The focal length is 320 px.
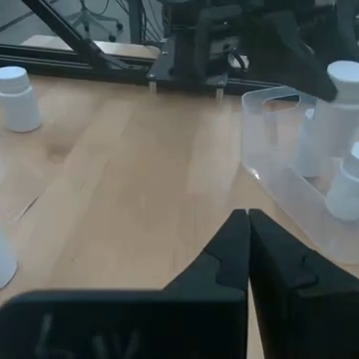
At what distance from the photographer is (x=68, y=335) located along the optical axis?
0.121 ft

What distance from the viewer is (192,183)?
0.357 meters

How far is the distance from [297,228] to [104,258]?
7.07 inches

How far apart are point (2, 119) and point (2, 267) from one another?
25.7 cm

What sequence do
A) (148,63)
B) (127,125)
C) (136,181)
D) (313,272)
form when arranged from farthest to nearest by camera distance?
(148,63) → (127,125) → (136,181) → (313,272)

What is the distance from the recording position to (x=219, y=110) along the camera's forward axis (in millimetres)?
485

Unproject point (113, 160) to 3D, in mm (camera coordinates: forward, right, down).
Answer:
(385, -75, -21)

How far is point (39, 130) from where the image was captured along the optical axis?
43.1 centimetres

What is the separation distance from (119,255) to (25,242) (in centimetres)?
8.3

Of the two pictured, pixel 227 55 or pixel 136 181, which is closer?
pixel 227 55

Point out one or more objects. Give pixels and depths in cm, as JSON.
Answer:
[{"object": "basket", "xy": [334, 234], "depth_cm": 28.7}]

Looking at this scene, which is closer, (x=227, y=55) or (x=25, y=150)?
(x=227, y=55)

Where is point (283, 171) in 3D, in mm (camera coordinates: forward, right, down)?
(312, 103, -8)

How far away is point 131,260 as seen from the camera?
280 millimetres

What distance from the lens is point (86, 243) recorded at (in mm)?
293

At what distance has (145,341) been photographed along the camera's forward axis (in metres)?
0.036

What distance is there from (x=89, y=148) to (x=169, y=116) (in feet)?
0.405

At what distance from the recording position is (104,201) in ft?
1.095
